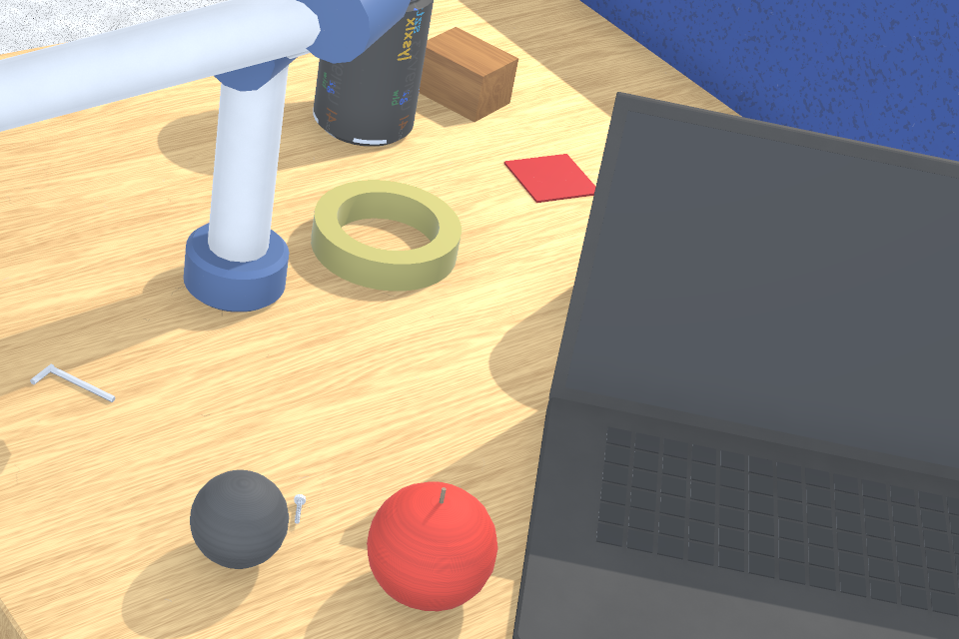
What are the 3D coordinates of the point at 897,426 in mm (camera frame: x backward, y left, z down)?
(-1168, -277, 71)

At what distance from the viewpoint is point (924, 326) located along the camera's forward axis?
1.143 meters

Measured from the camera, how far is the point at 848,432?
1172 millimetres

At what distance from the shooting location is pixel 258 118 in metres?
1.139

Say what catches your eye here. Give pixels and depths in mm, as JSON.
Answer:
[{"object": "ball", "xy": [239, 519], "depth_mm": 988}, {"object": "tile", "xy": [551, 178], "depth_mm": 1423}]

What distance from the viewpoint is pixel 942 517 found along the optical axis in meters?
1.144

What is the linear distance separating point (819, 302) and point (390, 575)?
0.347 meters

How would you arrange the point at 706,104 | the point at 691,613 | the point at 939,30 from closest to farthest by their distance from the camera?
the point at 691,613
the point at 939,30
the point at 706,104

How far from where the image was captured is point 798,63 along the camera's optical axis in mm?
1492

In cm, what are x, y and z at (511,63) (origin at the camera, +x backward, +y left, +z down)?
(-148.2, -2.7, -21.6)

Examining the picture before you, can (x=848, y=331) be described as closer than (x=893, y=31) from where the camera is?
Yes

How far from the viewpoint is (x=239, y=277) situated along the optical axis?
1.197m

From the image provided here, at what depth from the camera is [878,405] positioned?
116.4cm

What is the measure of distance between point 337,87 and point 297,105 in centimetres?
7.5

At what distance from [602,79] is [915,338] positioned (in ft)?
1.693

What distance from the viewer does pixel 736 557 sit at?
3.548ft

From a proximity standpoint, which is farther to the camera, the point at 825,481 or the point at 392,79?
the point at 392,79

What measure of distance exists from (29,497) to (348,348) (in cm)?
25.5
